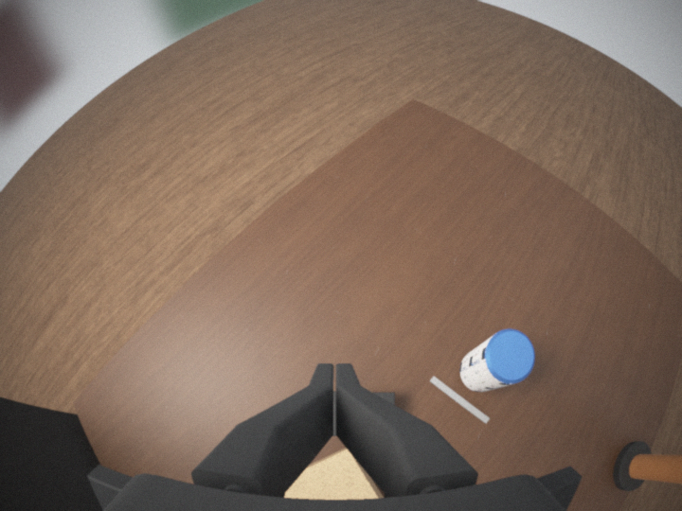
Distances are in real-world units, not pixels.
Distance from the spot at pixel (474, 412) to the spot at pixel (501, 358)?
13.3cm
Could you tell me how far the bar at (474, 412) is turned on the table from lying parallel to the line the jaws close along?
43 deg
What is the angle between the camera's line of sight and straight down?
29 deg
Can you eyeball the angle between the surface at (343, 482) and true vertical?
90 deg
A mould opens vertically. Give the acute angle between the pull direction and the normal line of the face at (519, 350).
0 deg
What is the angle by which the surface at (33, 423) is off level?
90 deg
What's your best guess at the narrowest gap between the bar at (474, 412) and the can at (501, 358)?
1.7cm
